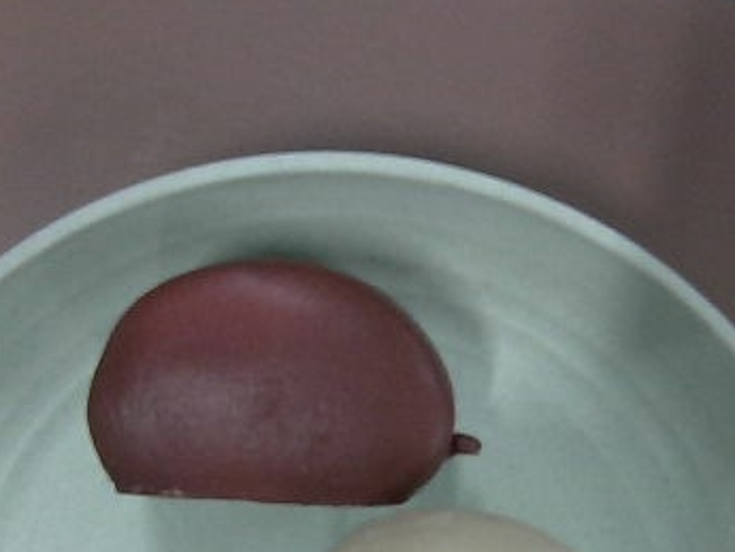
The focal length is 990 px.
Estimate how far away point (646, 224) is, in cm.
19.8
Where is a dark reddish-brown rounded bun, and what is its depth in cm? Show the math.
Location: (252, 380)
Edges: (96, 371), (449, 390)
Apparent size = √((449 − 96)² + (390 − 371)²) = 354 px
True size ≈ 6.0 cm
Distance from the camera = focal length × true size ÷ apparent size = 990 × 6.0 ÷ 354 = 16.8 cm
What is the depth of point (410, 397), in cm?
16.8
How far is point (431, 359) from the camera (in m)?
0.174
